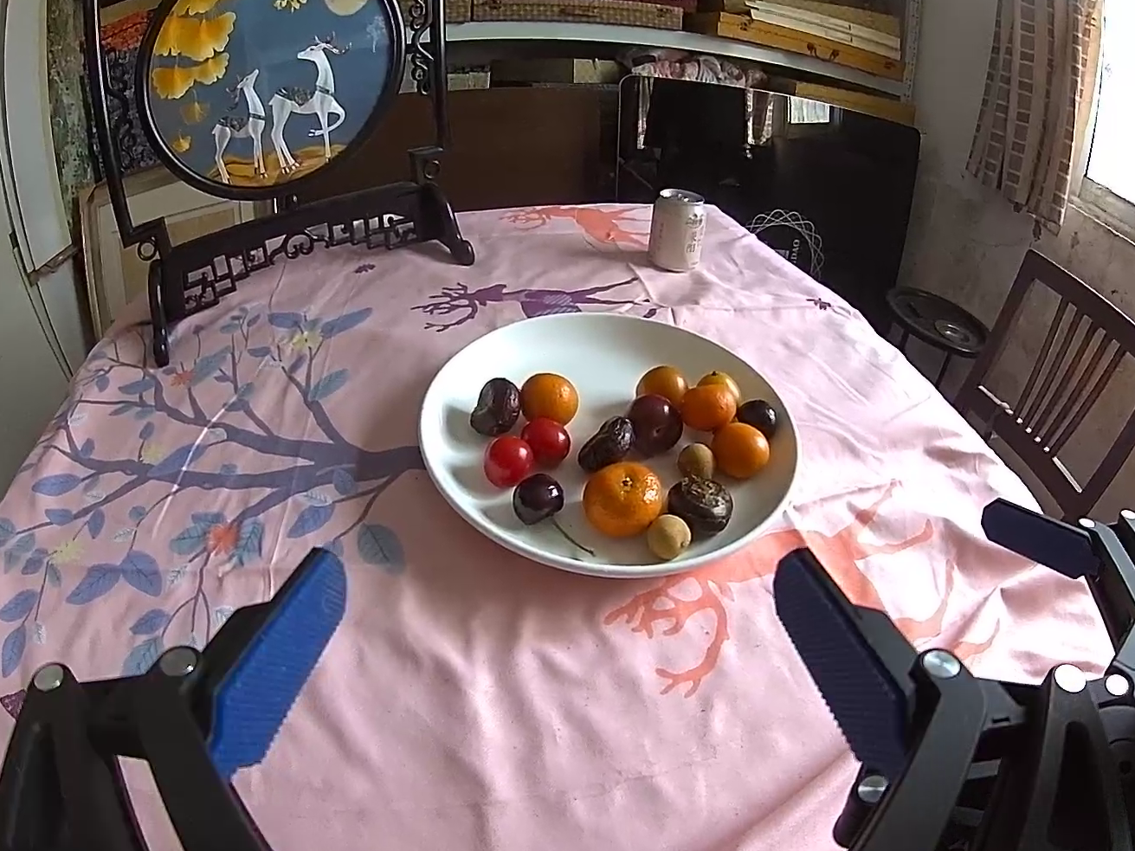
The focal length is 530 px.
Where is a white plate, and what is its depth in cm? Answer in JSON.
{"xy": [602, 352], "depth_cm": 44.0}
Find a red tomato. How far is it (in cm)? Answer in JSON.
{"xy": [506, 454], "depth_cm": 31.8}
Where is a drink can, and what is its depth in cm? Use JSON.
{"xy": [680, 211], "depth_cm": 57.5}
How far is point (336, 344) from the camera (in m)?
0.46
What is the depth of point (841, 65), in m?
1.17
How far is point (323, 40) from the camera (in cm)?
43.6
